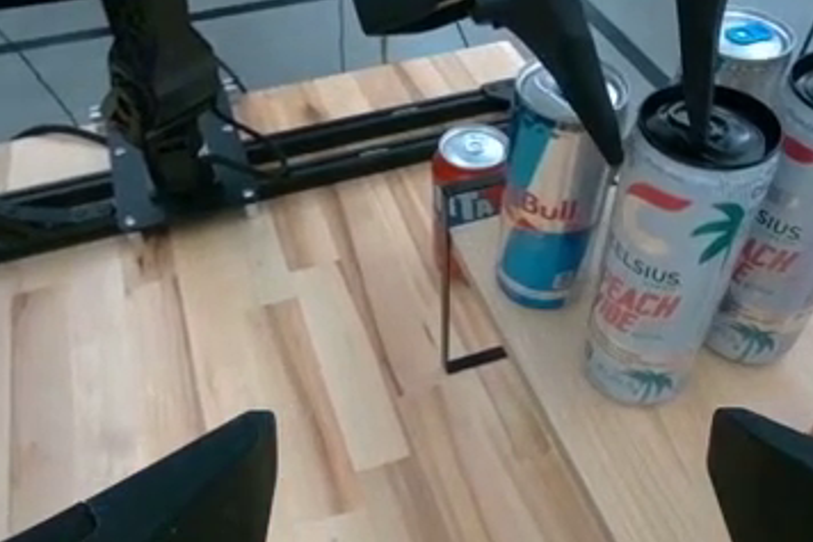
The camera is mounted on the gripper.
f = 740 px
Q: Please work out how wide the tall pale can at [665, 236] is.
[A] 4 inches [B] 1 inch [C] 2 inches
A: [C]
